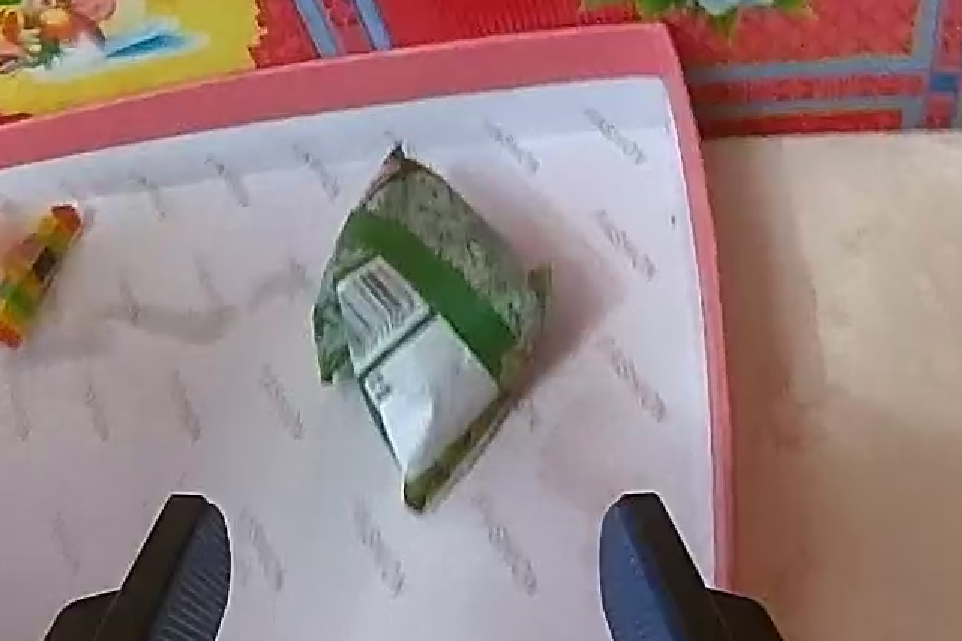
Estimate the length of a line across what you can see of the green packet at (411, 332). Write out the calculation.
True size ≈ 4.6 cm
Endpoints: (324, 272), (513, 403)
Size in pixels = sqrt((513 - 324)^2 + (403 - 272)^2) = 230 px
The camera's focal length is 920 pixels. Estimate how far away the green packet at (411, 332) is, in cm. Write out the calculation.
Depth = focal length * true size / size in pixels = 920 * 4.6 / 230 = 18.4 cm
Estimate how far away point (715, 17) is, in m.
0.20
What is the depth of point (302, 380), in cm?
21.2
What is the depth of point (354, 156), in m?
0.25
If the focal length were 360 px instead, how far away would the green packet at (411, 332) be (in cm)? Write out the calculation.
Depth = focal length * true size / size in pixels = 360 * 4.6 / 230 = 7.2 cm
